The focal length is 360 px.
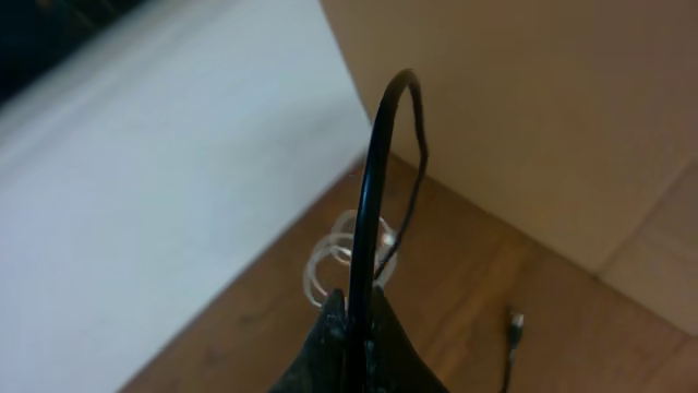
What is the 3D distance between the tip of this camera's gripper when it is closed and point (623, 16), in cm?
27.0

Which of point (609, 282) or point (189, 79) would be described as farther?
point (609, 282)

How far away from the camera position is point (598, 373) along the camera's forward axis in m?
0.406

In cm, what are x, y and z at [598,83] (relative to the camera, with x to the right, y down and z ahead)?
(19.6, -8.6, 27.2)

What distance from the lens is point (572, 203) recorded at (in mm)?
397

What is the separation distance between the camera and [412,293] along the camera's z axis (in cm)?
51.6

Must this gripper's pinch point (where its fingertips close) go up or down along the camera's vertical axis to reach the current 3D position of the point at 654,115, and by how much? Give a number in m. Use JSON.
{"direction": "up", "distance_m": 0.094}

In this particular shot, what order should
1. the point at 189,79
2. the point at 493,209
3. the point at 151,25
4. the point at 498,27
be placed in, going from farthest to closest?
the point at 493,209 → the point at 189,79 → the point at 151,25 → the point at 498,27

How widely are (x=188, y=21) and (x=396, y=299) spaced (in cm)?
44.2

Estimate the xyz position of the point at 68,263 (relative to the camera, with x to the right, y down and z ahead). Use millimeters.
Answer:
(-328, 81, 414)

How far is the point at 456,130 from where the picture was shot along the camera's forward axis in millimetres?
457

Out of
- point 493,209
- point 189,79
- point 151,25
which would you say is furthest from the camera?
point 493,209

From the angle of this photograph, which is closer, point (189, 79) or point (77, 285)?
point (189, 79)

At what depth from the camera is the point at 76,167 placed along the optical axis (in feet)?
1.217

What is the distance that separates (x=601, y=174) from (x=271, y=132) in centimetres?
40.6

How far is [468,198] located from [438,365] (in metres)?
0.254

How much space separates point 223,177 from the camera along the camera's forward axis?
503mm

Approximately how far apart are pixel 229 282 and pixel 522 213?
0.481m

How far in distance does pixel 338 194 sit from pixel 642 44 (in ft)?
1.565

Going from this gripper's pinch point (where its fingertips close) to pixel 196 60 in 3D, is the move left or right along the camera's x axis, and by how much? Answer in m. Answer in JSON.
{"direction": "left", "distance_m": 0.169}

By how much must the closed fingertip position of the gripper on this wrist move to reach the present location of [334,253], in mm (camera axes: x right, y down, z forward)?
(-19, 62, 489)

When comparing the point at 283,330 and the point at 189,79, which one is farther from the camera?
the point at 283,330

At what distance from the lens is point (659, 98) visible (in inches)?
9.78

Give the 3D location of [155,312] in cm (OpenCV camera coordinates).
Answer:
(-29.3, 18.1, 54.1)

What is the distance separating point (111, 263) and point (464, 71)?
1.588 feet

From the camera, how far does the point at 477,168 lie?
488 millimetres

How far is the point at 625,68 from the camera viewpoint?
250 millimetres
